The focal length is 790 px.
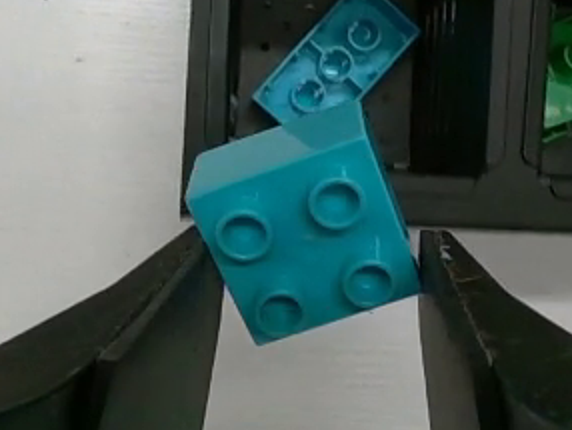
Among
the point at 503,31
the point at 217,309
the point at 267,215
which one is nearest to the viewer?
the point at 267,215

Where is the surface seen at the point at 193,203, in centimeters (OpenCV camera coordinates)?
(-1.5, -0.2, 13.2)

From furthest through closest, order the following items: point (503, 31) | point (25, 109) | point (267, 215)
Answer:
point (25, 109), point (503, 31), point (267, 215)

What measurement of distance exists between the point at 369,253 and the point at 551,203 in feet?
0.362

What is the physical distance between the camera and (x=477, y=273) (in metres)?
0.117

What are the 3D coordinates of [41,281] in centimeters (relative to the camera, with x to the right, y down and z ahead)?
(-10.4, 2.8, 34.8)

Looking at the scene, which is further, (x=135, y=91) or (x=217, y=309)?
(x=135, y=91)

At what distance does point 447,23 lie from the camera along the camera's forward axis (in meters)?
0.273

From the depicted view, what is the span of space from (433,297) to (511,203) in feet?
0.335

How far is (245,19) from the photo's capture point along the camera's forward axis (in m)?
0.316

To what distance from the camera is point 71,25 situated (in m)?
0.339

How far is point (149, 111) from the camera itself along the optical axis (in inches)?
13.54

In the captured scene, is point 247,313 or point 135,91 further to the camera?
point 135,91

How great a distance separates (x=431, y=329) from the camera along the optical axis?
0.136 meters

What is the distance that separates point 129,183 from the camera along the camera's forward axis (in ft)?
1.135

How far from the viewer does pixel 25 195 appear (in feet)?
1.130

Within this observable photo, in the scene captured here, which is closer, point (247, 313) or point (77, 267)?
point (247, 313)

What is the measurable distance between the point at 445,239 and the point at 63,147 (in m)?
0.245

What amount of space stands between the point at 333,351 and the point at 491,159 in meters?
0.160

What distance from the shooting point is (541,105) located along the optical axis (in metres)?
0.221

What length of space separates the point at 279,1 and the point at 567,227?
15.6 centimetres

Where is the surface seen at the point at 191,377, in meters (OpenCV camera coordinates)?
(-0.015, 0.025, 0.128)

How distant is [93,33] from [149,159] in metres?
0.059
